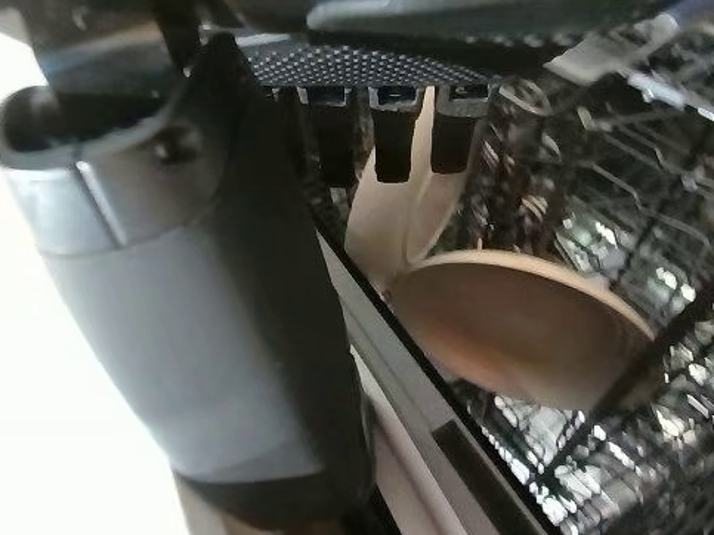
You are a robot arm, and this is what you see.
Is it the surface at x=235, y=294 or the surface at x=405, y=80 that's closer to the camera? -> The surface at x=235, y=294.
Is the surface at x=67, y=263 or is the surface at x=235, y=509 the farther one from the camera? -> The surface at x=235, y=509 is more distant.
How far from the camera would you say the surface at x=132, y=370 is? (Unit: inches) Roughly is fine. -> It's about 3 in away.
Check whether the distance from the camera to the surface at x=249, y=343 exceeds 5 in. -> nope
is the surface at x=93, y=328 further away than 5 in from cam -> nope
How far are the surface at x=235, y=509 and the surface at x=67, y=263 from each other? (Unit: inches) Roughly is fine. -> Straight line: 2 in.
